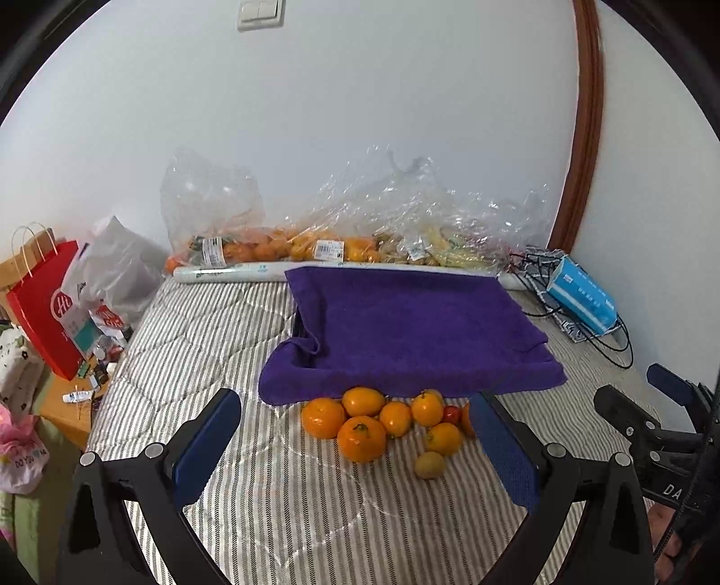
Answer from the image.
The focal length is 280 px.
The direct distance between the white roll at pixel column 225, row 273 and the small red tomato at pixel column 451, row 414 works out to 39.4 cm.
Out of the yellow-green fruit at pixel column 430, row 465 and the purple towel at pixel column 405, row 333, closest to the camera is the yellow-green fruit.
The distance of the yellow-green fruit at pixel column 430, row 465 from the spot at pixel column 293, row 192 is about 50.7 cm.
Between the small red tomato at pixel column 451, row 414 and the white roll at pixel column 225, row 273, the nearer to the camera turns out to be the small red tomato.
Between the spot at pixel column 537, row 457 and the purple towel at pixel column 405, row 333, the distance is 30.8 cm.
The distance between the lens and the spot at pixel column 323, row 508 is 19.1 cm.
